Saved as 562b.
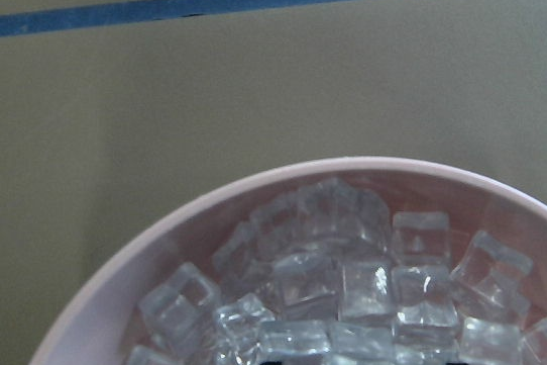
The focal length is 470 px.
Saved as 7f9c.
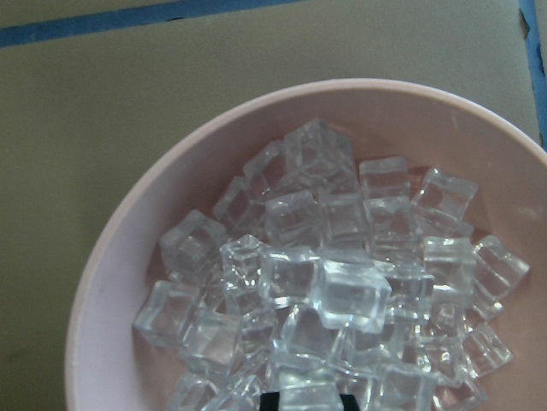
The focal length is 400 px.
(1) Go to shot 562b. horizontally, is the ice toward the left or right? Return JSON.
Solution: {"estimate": "right"}
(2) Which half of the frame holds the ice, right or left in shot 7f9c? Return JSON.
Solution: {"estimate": "left"}
